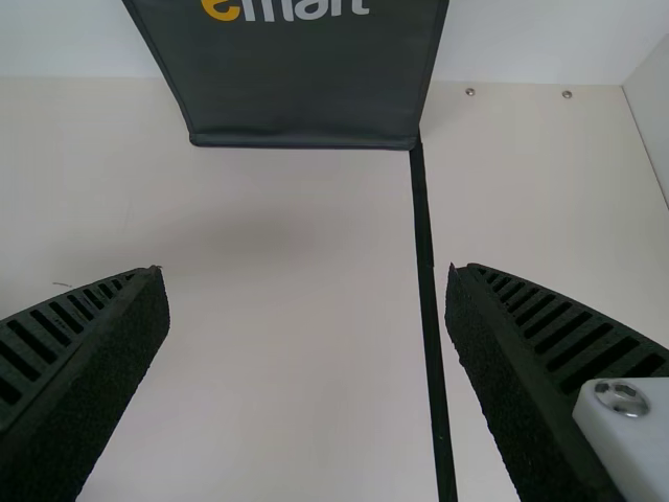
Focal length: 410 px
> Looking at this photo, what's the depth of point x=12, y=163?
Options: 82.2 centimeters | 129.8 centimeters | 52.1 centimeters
52.1 centimeters
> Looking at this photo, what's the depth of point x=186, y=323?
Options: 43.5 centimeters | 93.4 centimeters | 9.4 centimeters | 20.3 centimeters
43.5 centimeters
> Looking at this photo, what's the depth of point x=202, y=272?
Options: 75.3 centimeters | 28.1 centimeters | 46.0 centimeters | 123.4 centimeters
46.0 centimeters
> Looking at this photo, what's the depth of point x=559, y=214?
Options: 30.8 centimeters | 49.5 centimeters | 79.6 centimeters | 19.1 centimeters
49.5 centimeters
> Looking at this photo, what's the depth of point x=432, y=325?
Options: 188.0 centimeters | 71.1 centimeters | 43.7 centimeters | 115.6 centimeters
43.7 centimeters
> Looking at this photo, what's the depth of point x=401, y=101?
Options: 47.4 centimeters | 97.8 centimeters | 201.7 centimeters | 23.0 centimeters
47.4 centimeters
